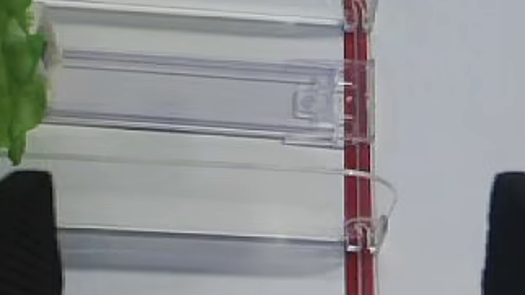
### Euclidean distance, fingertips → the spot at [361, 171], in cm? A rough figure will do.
19 centimeters.

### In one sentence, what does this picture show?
It shows a close view of clear plastic dividers or strips joined to a red rail on a pale surface, with a bit of something green at the left and two dark gripper fingers at the edges.

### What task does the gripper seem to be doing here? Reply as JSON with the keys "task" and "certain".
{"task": "moving over or reaching toward clear plastic pieces attached to a red rail", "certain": false}

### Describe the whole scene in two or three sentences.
Several clear plastic pieces extend sideways from a red rail that runs up and down the picture, against a pale background. Something bright green and leafy-looking pokes in at the upper left. The dark fingers of a gripper show at the lower left and lower right edges.

